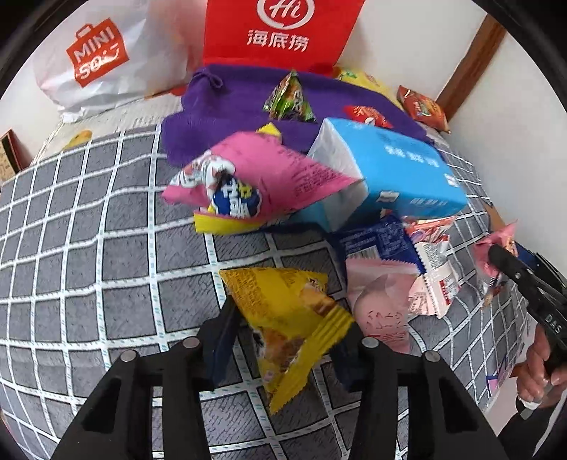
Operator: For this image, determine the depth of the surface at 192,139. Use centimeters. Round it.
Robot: 15 cm.
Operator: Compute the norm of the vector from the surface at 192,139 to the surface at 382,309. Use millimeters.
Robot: 187 mm.
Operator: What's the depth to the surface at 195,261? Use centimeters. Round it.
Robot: 13 cm.
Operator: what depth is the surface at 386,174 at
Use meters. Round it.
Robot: 0.13 m.
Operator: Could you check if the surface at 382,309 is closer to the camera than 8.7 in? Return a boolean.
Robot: True
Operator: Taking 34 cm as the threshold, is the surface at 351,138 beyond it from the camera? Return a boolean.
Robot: False
